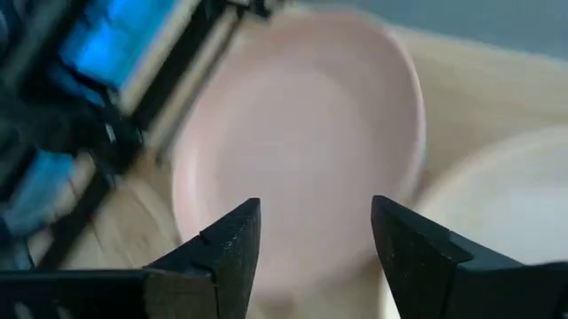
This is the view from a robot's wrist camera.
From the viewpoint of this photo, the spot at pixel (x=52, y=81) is 70.5 cm away.
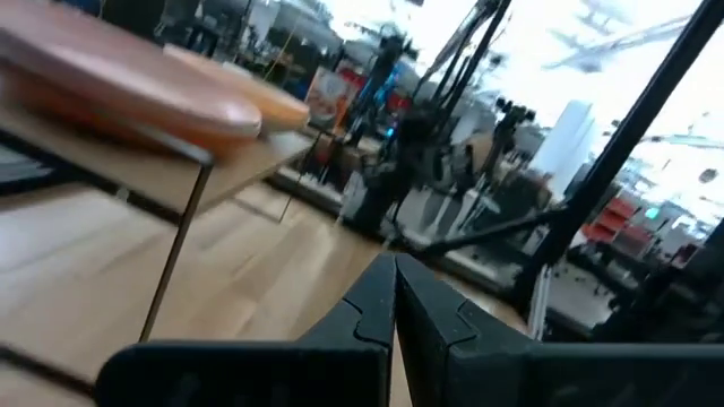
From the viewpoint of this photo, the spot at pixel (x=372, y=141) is 212.1 cm away.
